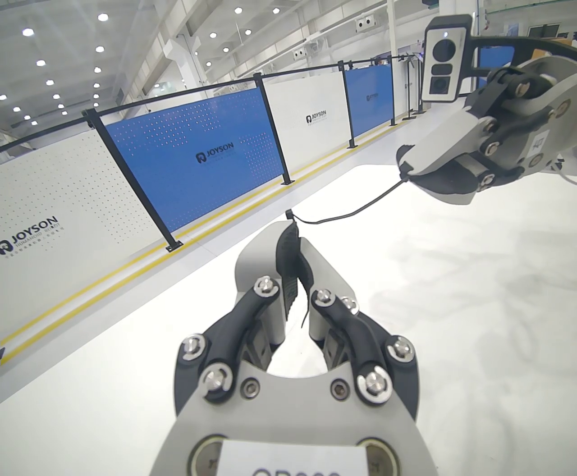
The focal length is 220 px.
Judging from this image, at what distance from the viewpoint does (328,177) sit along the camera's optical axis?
8.362ft

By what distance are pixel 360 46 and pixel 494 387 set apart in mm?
6297

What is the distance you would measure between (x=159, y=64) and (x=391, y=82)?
4.62 meters

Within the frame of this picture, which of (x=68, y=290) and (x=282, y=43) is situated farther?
(x=282, y=43)

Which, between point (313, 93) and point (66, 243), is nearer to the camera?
point (66, 243)

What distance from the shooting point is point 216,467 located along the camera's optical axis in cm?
4.6

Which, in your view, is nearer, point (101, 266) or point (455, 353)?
point (455, 353)

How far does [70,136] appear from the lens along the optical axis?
52.19 inches

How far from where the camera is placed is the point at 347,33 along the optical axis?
4.49m

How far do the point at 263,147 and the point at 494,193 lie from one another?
2268mm

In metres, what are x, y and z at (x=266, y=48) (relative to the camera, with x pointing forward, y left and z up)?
(4.821, 0.637, 4.409)

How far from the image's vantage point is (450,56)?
16.6 cm

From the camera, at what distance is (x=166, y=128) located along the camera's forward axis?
1721mm

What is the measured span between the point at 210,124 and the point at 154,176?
687mm

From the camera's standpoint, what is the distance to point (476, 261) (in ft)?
0.89

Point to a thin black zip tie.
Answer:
[351, 212]

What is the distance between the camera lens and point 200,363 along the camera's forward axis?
0.222 feet

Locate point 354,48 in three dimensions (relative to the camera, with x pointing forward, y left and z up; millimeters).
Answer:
(4580, -1356, 4213)
